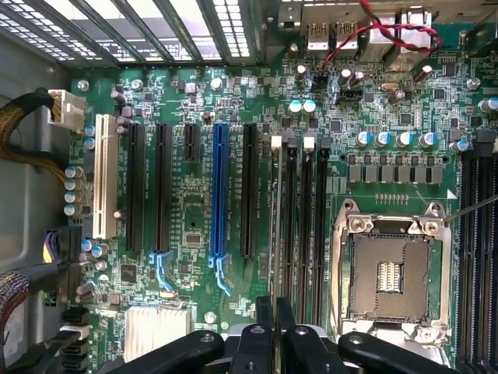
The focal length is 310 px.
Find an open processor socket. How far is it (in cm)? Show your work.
Location: (389, 276)
Edges: (330, 272), (449, 276)
Size in the image = √((449 − 330)² + (276 − 272)²) = 119 px
Real size ≈ 7.8 cm
Depth = focal length × real size ÷ size in the image = 310 × 7.8 ÷ 119 = 20.3 cm
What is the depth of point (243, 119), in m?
0.215
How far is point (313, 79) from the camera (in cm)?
19.7
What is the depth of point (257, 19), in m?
0.164
